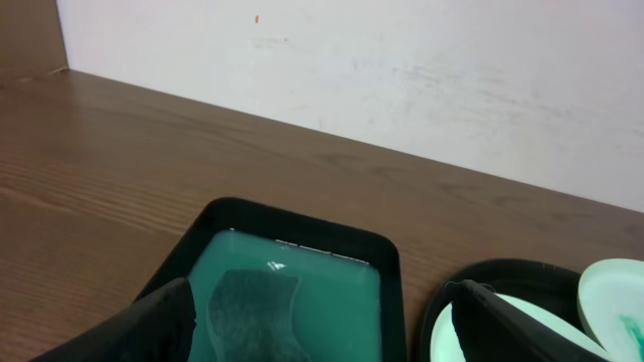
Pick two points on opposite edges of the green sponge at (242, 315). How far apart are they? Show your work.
Physical span ≈ 6.1 cm
Edge pixels: (207, 315), (291, 315)
Apparent span = 291 - 207 = 84 px
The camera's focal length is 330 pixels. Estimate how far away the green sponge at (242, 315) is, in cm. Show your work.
Depth = focal length * physical span / apparent span = 330 * 6.1 / 84 = 24.0 cm
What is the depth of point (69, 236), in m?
0.288
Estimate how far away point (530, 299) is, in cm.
33.9
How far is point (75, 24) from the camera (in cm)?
52.2
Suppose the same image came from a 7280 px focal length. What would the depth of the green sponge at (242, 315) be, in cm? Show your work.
Depth = focal length * physical span / apparent span = 7280 * 6.1 / 84 = 528.7 cm
